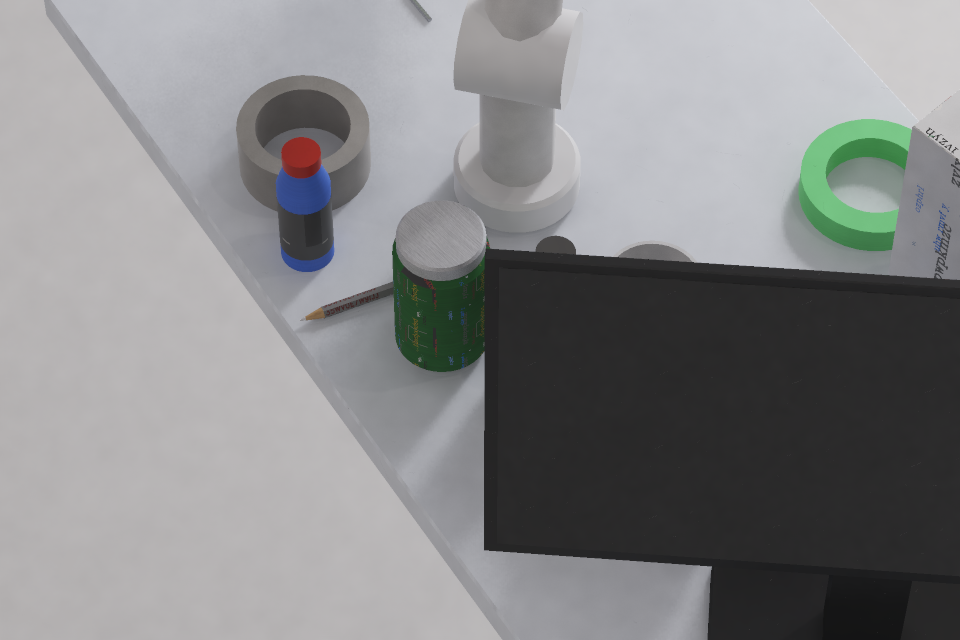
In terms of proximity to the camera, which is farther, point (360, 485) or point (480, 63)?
point (360, 485)

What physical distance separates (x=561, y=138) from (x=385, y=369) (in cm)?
24.5

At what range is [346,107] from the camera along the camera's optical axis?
2.63m

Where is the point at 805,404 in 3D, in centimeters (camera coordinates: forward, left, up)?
(212.8, -21.0, -5.4)

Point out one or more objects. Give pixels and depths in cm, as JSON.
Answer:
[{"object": "jar", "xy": [440, 285], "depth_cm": 244.1}]

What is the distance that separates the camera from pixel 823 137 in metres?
2.64

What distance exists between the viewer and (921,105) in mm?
3916

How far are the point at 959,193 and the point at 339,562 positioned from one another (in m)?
1.28

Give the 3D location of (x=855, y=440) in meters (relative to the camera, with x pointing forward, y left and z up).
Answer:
(2.156, -0.245, -0.079)

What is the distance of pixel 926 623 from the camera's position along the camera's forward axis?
2.39 m

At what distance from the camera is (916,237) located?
98.33 inches

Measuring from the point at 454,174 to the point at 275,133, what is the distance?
0.518 feet

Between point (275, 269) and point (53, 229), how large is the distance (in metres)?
1.26

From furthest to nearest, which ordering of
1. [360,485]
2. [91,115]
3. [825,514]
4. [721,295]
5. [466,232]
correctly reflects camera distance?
[91,115], [360,485], [466,232], [825,514], [721,295]

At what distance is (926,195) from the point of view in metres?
2.45

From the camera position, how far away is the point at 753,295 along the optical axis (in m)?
2.04

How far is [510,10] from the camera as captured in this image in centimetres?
246.0

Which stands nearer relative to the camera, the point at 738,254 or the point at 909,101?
the point at 738,254
